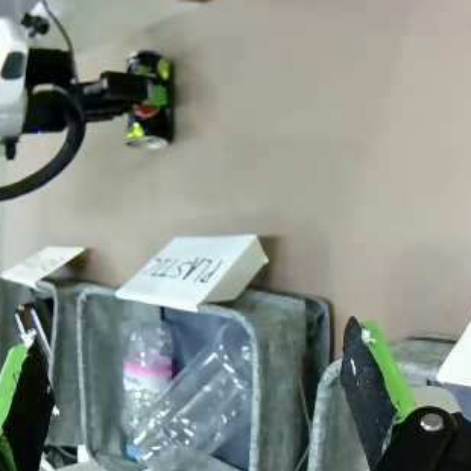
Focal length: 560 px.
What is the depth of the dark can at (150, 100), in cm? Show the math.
Physical size ≈ 11.7 cm
Edge pixels: (150, 52), (150, 148)
Size in the image = 148 − 52 = 96 px
Depth = focal length × physical size ÷ size in the image = 560 × 11.7 ÷ 96 = 68.2 cm
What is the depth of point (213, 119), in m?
0.61
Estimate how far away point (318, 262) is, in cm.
49.2
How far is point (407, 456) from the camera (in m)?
0.09
